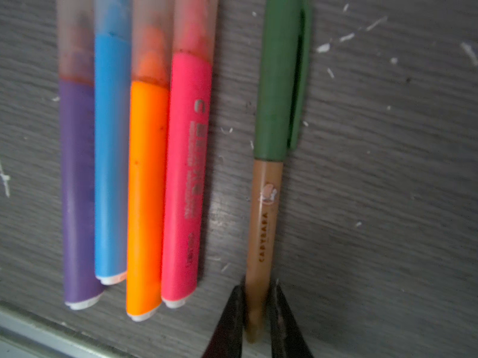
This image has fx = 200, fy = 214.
The gripper-frame move from the fingertips to the olive pen at pixel (283,70) is 7 mm right, 89 mm up and 16 mm forward.
